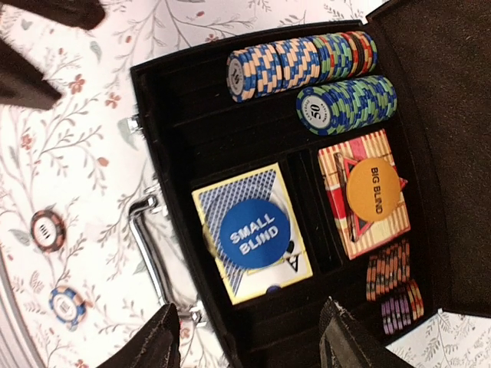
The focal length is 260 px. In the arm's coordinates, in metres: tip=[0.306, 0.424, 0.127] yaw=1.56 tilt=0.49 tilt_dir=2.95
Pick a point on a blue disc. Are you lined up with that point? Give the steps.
Blue disc: at (255, 228)
Where the gripper would land: (238, 265)
Gap right in the image ≈ 0.012 m
Gap up in the image ≈ 0.026 m
Image right, in the arm's axes = (cos(yaw), sin(yaw)) = (cos(1.56), sin(1.56)) = (0.011, 1.000)
Image up, in the arm's axes = (-sin(yaw), cos(yaw)) = (-1.000, 0.011)
Move = gap right × image right + gap up × image up = 0.012 × (0.011, 1.000) + 0.026 × (-1.000, 0.011) = (-0.026, 0.012) m
Goal = tip + move = (0.306, 0.424) + (-0.026, 0.012) = (0.280, 0.436) m
Length of the move = √((-0.026)² + 0.012²) = 0.029 m
Lined up (within 0.02 m)? 0.029 ≥ 0.02, so no
